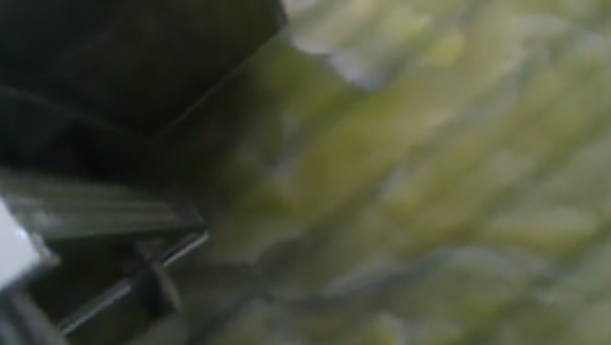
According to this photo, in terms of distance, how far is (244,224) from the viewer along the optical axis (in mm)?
466

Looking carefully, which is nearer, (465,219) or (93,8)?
(93,8)

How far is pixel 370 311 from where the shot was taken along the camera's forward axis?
0.46 metres

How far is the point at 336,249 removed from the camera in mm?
464

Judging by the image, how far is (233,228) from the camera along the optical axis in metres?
0.47

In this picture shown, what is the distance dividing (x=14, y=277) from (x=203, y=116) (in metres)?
0.27

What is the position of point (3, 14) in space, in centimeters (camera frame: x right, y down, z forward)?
(-6.2, -3.3, 21.8)

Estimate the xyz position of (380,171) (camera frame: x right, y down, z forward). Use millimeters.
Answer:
(34, -1, 464)

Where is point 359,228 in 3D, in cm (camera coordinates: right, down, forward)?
(2.4, 2.5, 46.4)

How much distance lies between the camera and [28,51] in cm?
24.7

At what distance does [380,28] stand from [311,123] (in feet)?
0.17

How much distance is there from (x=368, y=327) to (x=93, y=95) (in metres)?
0.19

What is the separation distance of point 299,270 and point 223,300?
0.119 feet

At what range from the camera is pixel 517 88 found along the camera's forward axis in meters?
0.46

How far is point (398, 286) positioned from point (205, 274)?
0.09 metres

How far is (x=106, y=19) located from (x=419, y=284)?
23.6 cm

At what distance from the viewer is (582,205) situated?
45.9 cm

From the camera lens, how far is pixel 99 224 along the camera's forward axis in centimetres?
27.3

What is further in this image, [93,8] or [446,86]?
[446,86]

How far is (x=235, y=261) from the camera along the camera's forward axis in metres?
0.47
